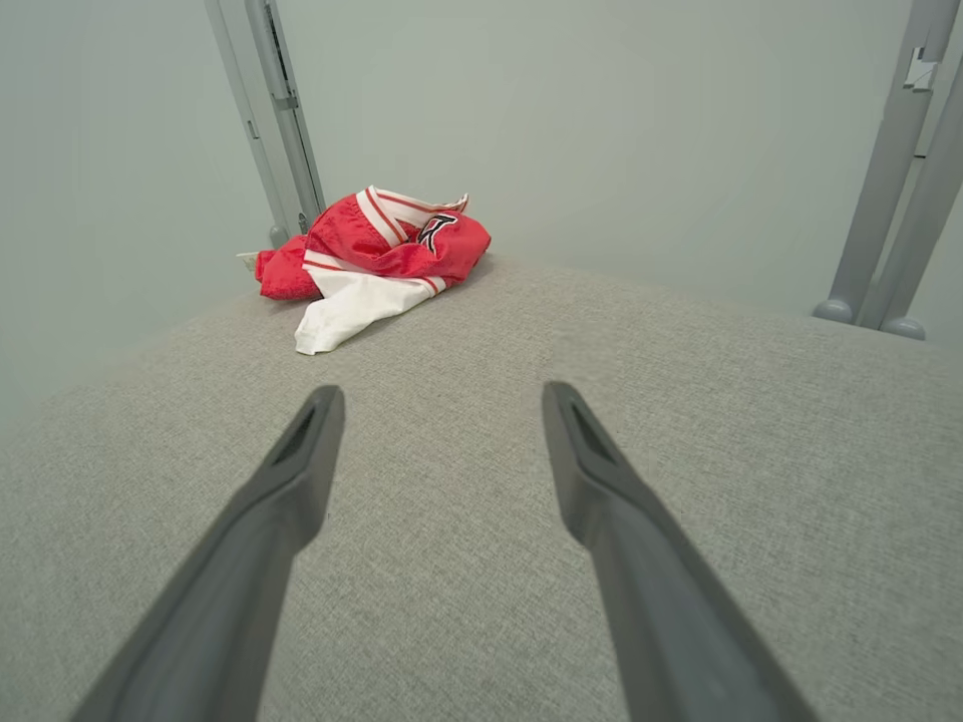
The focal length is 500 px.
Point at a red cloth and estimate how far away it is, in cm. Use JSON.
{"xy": [395, 237], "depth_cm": 41.7}
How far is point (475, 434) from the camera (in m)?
0.27
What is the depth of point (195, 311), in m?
1.03
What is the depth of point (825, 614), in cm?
17.0
